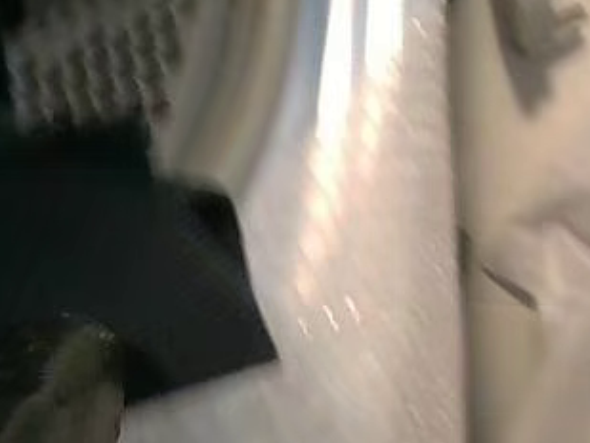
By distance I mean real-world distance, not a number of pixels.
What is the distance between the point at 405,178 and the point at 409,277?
3.2 cm

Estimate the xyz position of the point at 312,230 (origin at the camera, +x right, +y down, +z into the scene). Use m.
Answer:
(0.005, 0.003, 0.214)

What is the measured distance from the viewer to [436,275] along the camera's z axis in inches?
9.57

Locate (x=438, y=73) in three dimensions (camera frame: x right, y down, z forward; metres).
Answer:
(0.048, -0.049, 0.263)

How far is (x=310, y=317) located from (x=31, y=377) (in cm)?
12.0

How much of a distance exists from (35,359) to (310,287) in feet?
0.415

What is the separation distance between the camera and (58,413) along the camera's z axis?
75 millimetres

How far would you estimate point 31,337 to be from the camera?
8.7 centimetres

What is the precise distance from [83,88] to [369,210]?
0.354 ft

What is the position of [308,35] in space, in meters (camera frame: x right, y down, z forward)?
(0.004, -0.053, 0.231)

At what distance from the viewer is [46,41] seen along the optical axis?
0.881 ft

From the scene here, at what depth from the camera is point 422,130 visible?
0.839ft

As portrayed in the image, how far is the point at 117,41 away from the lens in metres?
0.262

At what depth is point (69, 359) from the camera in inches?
3.28

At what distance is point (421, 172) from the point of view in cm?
24.9

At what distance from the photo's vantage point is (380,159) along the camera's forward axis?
240 millimetres
